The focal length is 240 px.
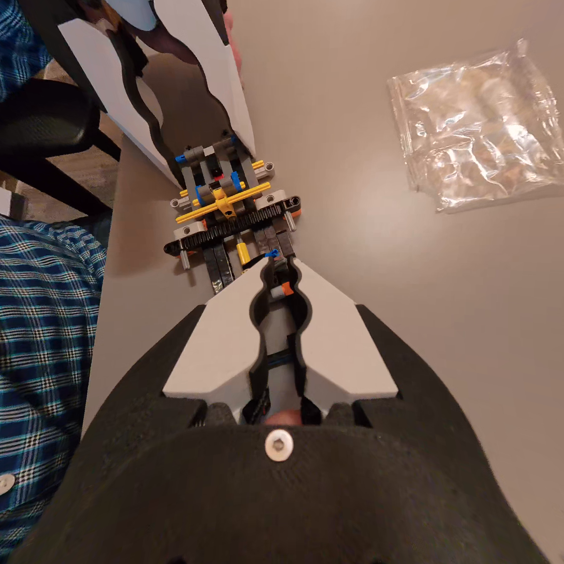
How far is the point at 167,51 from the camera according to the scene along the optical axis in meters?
0.18

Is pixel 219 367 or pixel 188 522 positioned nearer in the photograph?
pixel 188 522

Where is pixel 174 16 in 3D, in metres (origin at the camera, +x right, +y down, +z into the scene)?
(-0.060, -0.147, 0.131)

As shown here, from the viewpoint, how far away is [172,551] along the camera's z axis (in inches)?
1.46

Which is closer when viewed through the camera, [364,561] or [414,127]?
[364,561]

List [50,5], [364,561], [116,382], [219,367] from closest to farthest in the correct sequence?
[364,561] < [219,367] < [50,5] < [116,382]

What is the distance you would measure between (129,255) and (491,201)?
0.895ft

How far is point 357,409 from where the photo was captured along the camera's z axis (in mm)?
61

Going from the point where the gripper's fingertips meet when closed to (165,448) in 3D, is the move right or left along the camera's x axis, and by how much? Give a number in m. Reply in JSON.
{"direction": "left", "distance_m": 0.024}

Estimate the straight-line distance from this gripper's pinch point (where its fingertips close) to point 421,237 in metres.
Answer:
0.09

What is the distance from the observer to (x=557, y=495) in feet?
0.40

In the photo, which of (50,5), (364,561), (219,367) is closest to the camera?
(364,561)

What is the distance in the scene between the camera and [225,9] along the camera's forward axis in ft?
0.51

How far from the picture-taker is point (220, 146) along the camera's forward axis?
0.19m

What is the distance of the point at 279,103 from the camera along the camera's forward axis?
200mm

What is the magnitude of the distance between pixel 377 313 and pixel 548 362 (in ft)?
0.31

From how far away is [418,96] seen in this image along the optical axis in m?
0.18

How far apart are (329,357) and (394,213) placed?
0.435 ft

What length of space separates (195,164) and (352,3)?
19.3cm

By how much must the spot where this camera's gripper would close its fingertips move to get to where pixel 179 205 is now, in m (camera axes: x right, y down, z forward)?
(-0.083, -0.047, 0.037)

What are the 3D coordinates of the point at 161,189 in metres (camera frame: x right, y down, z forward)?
(-0.107, -0.081, 0.209)

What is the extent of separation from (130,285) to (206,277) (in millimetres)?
69

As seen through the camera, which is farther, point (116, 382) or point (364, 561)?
point (116, 382)

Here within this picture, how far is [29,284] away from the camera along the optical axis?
8.07 inches

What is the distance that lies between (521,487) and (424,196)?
17.5cm

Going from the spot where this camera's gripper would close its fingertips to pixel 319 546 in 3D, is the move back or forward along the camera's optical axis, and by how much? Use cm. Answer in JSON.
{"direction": "back", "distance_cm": 11.5}

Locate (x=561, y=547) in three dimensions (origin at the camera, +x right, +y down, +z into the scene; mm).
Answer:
(140, 133, 119)
